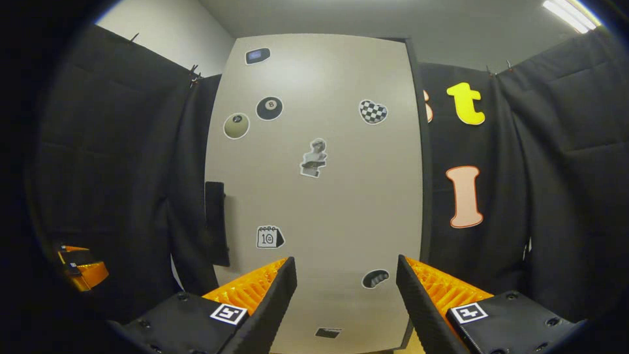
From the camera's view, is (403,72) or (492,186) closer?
(403,72)

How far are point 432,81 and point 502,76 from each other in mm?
481

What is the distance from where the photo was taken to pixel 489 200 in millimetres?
664

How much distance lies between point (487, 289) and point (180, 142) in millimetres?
1357

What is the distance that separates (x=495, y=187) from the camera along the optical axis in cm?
66.3

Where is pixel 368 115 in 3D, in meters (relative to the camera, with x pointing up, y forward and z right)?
(0.113, 0.318, 0.086)

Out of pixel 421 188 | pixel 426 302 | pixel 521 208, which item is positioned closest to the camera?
pixel 426 302

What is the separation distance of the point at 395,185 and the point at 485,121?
0.88 metres

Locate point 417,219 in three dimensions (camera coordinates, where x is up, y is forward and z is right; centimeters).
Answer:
(-7.8, 29.8, 16.4)

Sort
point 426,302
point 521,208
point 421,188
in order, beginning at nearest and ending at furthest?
point 426,302 < point 421,188 < point 521,208

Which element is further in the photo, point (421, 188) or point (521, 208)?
point (521, 208)

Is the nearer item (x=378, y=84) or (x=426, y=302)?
(x=426, y=302)

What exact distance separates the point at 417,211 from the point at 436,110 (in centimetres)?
76.8

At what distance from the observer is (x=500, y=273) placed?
0.57 m

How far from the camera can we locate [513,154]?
2.046 feet

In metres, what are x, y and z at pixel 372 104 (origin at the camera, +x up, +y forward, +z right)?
(0.138, 0.319, 0.095)

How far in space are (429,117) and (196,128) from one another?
922 millimetres

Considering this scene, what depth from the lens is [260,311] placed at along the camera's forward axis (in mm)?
79

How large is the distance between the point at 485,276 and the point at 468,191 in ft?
1.60

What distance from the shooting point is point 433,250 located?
68.1 cm

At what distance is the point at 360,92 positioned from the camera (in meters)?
0.32

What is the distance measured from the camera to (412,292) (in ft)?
0.33

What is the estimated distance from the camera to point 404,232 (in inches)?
11.81
